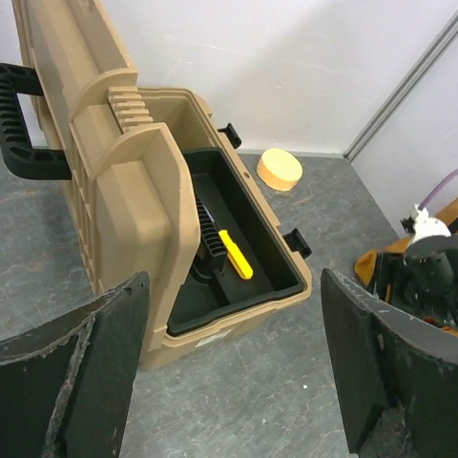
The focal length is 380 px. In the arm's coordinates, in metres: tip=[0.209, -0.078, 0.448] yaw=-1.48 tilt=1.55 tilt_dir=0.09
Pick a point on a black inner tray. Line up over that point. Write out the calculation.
Black inner tray: at (205, 301)
Going straight down, the gripper lands at: (111, 453)
Error right in the image ~ 0.073 m
Error up in the image ~ 0.162 m
Image right, in the arm's axes = (cos(yaw), sin(yaw)) = (cos(-1.48), sin(-1.48)) = (0.091, -0.996)
Image up, in the arm's axes = (-sin(yaw), cos(yaw)) = (0.996, 0.091)
Move = error right * image right + error up * image up = 0.073 * (0.091, -0.996) + 0.162 * (0.996, 0.091) = (0.168, -0.058) m
New position = tip + move = (0.209, -0.078) + (0.168, -0.058) = (0.377, -0.136) m
Distance to move = sqrt(0.168**2 + (-0.058)**2) = 0.178 m
Lined up already (within 0.02 m)? 0.178 >= 0.02, so no
